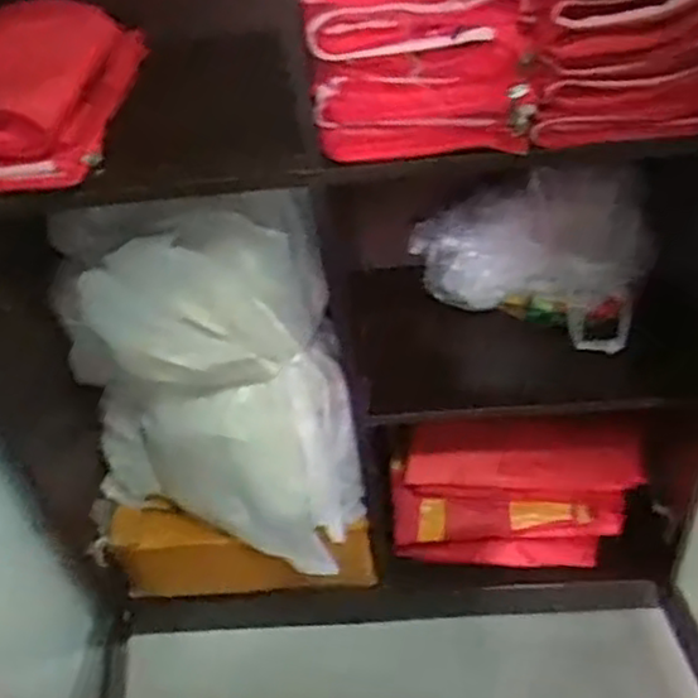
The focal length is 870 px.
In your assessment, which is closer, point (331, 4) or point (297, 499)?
point (331, 4)

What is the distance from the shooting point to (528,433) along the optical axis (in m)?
1.258

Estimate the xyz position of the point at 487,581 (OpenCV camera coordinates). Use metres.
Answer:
(0.213, 0.356, 1.329)

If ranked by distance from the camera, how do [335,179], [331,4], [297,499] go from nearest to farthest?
[331,4], [335,179], [297,499]

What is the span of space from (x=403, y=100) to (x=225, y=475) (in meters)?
0.559

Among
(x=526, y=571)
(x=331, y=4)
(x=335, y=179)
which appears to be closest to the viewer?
(x=331, y=4)

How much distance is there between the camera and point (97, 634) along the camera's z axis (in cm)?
130.2

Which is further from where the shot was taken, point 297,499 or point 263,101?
point 297,499

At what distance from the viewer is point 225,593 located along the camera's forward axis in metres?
1.289

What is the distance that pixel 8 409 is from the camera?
1.204 metres

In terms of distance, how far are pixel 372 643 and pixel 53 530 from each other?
20.55 inches

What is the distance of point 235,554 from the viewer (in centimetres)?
123.4

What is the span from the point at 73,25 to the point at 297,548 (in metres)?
0.696

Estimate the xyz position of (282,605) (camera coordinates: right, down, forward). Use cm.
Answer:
(-10.2, 39.3, 133.4)

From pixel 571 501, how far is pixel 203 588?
21.67 inches

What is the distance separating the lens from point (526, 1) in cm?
71.2

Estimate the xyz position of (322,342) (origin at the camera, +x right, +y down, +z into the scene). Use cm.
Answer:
(-3.3, -0.8, 109.9)

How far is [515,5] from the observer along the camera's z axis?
0.714 metres

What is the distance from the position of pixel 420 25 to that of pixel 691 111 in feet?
0.847

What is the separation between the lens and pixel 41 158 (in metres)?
0.812

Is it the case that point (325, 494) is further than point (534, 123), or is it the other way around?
point (325, 494)

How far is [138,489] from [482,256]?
61.2cm

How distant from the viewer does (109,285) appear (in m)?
0.953
